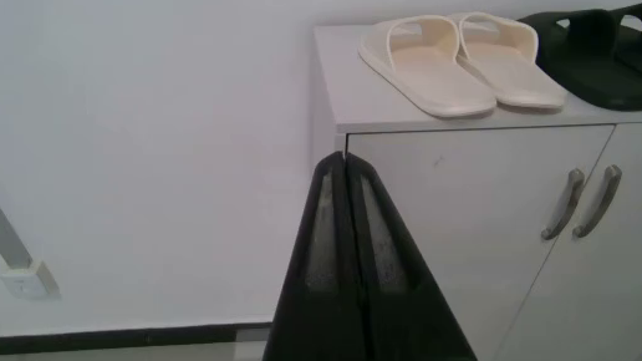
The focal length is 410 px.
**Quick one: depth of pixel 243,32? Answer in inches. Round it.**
Estimated at 19 in.

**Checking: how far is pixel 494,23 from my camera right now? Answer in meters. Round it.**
About 0.37 m.

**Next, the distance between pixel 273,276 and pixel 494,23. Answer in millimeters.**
I'd say 539 mm.

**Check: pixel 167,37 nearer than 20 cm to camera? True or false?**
False

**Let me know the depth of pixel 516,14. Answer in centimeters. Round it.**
52 cm from the camera.

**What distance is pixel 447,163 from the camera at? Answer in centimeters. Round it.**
33 cm.

